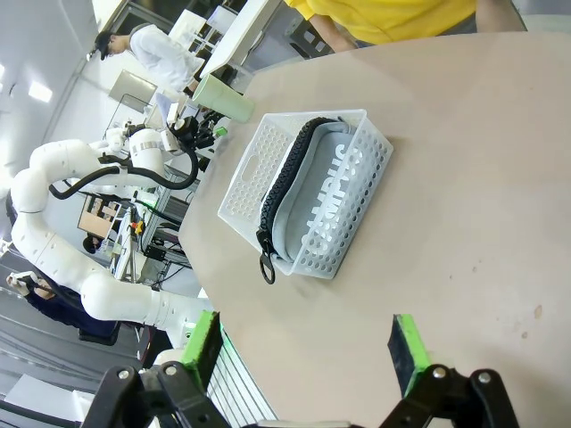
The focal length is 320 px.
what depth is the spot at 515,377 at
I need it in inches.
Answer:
roughly 7.7 in
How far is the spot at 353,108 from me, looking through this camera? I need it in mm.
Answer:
roughly 503 mm
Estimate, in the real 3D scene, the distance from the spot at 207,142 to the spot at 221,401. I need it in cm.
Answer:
roughly 72.0 cm
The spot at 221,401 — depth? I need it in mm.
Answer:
roughly 536 mm
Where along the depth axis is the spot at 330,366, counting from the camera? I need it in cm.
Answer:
roughly 35.9 cm
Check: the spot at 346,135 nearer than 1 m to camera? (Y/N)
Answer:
Y
